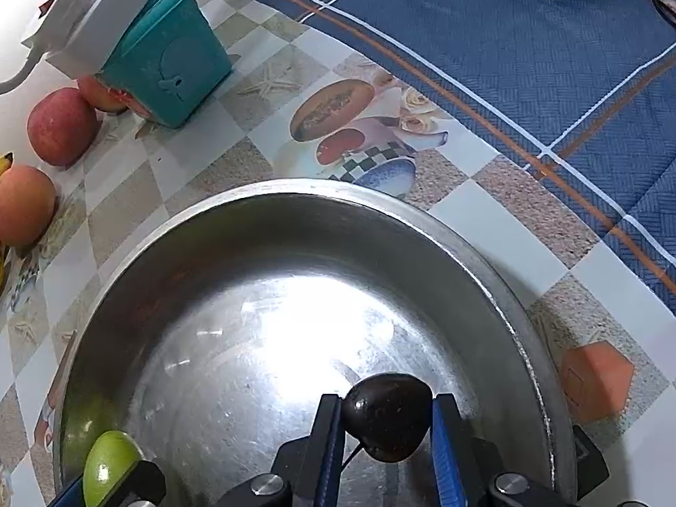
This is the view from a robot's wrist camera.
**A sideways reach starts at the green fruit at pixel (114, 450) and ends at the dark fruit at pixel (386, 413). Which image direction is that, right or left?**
right

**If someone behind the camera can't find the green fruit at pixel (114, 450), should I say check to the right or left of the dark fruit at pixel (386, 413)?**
left

